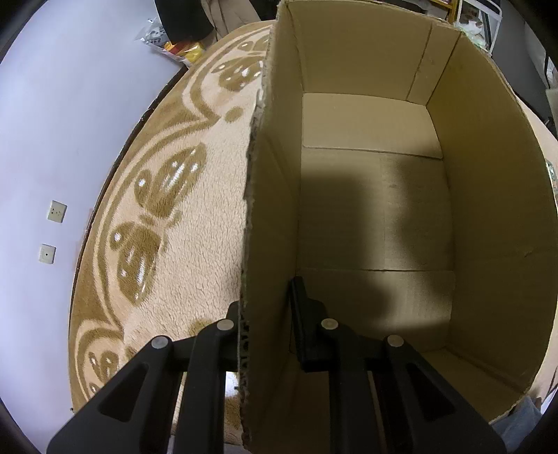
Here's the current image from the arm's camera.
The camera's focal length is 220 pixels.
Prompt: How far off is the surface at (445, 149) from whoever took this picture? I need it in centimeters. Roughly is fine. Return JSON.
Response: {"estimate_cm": 14}

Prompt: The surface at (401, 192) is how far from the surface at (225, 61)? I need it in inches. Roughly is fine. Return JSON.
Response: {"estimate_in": 13}

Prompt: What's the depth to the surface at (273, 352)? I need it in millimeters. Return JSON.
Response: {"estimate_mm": 90}

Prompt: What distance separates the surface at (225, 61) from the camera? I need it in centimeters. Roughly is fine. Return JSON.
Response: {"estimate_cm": 27}

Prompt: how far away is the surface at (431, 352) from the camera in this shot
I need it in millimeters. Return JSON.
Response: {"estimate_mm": 119}

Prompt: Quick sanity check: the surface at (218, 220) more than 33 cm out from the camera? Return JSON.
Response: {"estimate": false}

